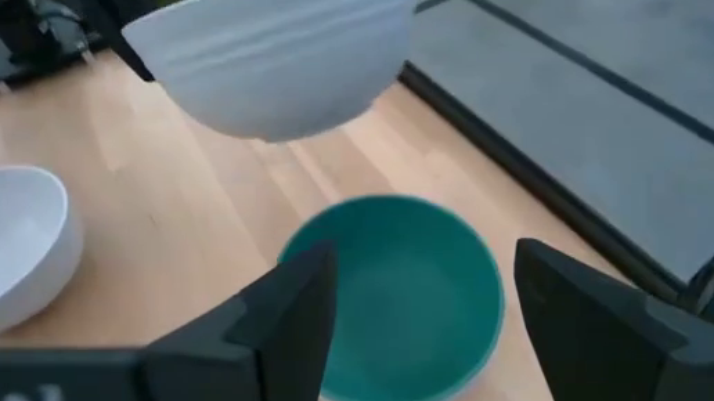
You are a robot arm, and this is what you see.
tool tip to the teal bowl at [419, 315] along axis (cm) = 18.6
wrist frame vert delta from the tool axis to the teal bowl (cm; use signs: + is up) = -15.4
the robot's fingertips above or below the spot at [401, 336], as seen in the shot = above
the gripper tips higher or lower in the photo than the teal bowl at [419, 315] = higher
